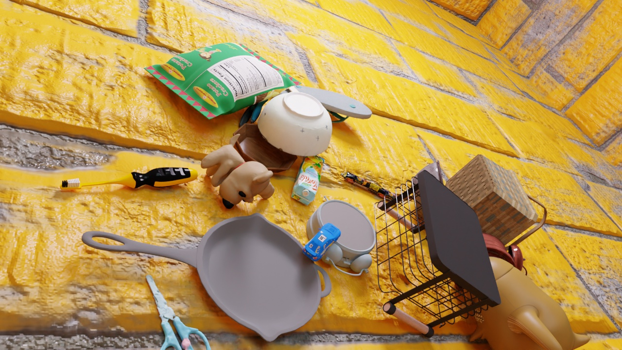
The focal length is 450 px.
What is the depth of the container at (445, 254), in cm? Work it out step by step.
Opposite edges: (411, 179), (452, 323)
Physical size ≈ 25.9 cm
Apparent size = √((452 − 411)² + (323 − 179)²) = 150 px
Distance = focal length × physical size / apparent size = 450 × 25.9 / 150 = 77.7 cm
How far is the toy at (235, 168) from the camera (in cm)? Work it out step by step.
Opposite edges: (231, 138), (272, 195)
Physical size ≈ 11.4 cm
Apparent size = √((272 − 231)² + (195 − 138)²) = 70 px
Distance = focal length × physical size / apparent size = 450 × 11.4 / 70 = 73.3 cm
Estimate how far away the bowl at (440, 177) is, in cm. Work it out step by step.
Opposite edges: (438, 161), (420, 220)
Physical size ≈ 13.7 cm
Apparent size = √((438 − 420)² + (220 − 161)²) = 62 px
Distance = focal length × physical size / apparent size = 450 × 13.7 / 62 = 99.4 cm
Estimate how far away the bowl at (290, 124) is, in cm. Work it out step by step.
Opposite edges: (257, 124), (332, 124)
Physical size ≈ 14.9 cm
Apparent size = 332 − 257 = 75 px
Distance = focal length × physical size / apparent size = 450 × 14.9 / 75 = 89.4 cm
